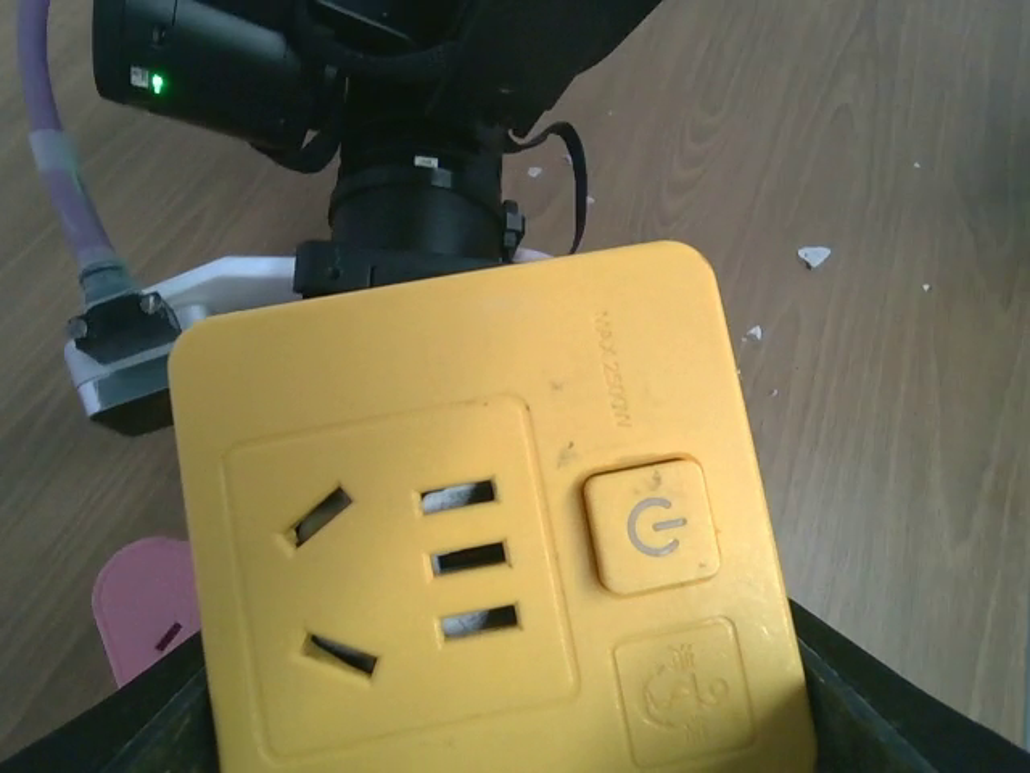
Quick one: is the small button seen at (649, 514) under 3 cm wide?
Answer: yes
